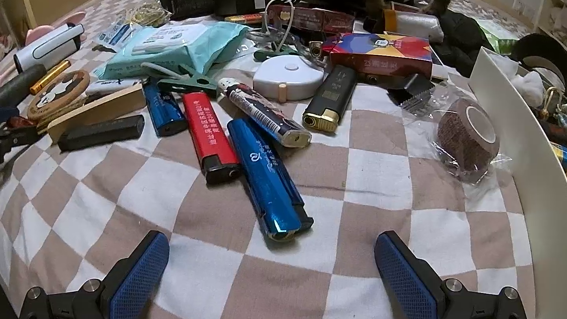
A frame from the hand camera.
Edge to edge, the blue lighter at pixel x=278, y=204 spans two centimetres.
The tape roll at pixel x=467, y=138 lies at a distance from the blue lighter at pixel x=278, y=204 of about twelve centimetres.
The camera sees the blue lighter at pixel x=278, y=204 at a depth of ten centimetres.
